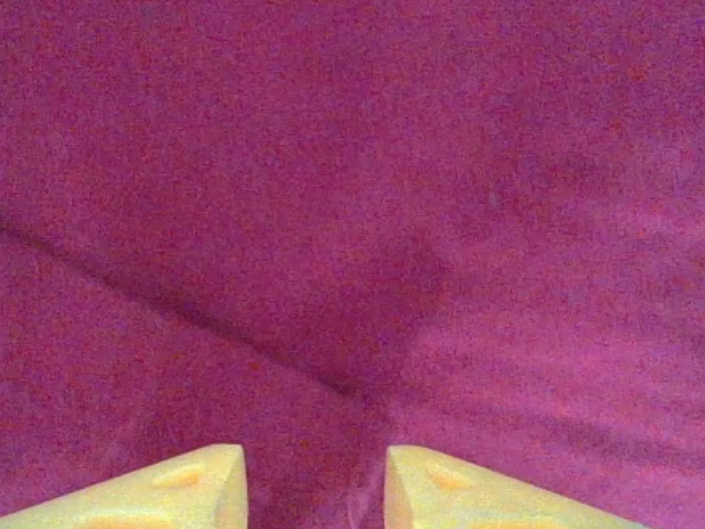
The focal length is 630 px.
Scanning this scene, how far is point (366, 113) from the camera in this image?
9.2 cm

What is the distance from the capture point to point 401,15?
90mm

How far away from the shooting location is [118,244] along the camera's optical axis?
0.091 m

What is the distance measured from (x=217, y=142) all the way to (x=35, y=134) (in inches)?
1.00

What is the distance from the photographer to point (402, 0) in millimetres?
89

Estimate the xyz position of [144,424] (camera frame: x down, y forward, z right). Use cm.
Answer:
(2.6, 9.8, -3.4)

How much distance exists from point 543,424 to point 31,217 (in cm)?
9.0

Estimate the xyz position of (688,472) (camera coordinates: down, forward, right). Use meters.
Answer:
(0.038, 0.117, 0.062)

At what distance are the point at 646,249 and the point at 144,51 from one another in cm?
8.4

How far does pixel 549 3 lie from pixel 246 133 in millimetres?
48

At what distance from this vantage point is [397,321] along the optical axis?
3.96 inches

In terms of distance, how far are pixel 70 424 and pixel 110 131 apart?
0.153 ft

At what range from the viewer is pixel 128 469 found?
0.099 m

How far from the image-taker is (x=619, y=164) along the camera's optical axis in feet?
0.330

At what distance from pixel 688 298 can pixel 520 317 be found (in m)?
0.030

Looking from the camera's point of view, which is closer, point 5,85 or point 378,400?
point 5,85

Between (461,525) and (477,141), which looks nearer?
(461,525)

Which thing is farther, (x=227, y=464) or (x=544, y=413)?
(x=544, y=413)

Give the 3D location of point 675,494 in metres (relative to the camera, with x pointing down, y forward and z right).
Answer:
(0.043, 0.118, 0.060)

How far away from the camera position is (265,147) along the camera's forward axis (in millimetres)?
91

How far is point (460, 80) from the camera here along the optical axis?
93mm
